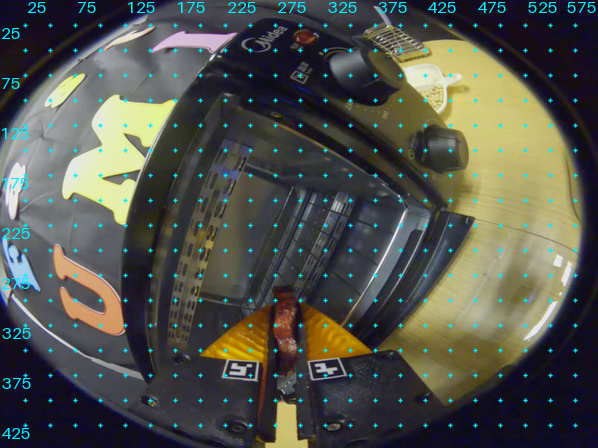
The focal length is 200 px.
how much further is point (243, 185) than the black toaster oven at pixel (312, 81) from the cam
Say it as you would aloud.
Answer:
Twenty-two centimetres
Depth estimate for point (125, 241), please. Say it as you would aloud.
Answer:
Six centimetres
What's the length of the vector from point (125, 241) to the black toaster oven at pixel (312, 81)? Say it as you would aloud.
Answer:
Eleven centimetres
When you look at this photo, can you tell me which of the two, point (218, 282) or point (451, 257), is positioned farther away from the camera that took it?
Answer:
Point (218, 282)
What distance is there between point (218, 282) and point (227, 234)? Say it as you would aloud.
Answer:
Nine centimetres
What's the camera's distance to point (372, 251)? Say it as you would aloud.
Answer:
Sixteen centimetres
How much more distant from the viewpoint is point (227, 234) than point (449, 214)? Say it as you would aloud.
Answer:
Eighteen centimetres
